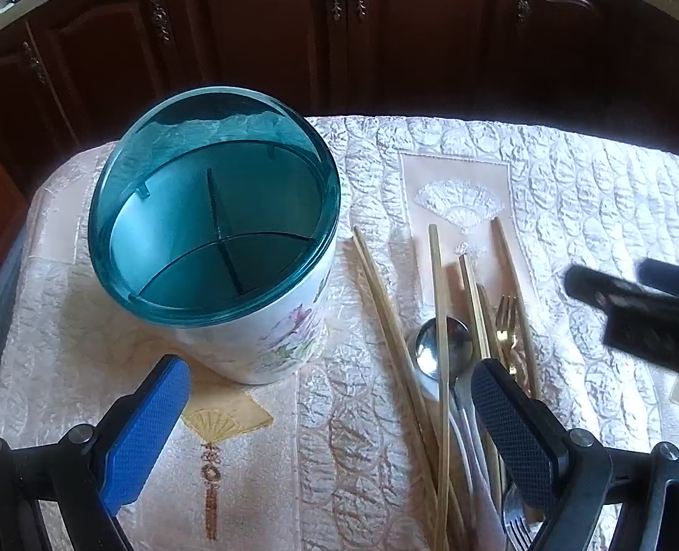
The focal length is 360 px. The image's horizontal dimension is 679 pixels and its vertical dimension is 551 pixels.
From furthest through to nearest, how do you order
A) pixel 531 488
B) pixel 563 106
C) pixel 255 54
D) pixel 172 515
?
pixel 563 106
pixel 255 54
pixel 172 515
pixel 531 488

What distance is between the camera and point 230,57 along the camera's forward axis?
0.66 m

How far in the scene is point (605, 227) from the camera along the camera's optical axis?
0.26 metres

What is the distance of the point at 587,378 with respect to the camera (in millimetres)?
202

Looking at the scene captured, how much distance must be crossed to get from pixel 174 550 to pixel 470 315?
0.24 meters

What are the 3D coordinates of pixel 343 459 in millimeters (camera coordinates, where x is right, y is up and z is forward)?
(3, -104, 185)

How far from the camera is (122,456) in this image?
0.07 metres

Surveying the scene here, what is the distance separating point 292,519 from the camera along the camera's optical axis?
0.539 ft

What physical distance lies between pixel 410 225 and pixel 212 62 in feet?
2.21

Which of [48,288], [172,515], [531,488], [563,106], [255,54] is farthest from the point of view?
[563,106]

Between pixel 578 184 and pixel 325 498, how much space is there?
1.037ft

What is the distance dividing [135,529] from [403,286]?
23.8cm

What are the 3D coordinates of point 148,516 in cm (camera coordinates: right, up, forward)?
(-11.2, -14.5, 15.7)

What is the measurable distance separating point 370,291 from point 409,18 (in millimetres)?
763

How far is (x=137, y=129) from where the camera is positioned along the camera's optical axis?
15.0cm

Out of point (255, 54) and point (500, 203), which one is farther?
point (255, 54)

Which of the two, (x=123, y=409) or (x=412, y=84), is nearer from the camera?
(x=123, y=409)

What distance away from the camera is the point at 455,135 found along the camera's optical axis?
0.28m

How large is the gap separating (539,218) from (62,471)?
31.8cm

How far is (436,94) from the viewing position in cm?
85.6

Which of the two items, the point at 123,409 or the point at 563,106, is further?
the point at 563,106

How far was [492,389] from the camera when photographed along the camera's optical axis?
3.79 inches

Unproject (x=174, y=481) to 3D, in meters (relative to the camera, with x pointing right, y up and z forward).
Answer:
(-0.096, -0.123, 0.172)
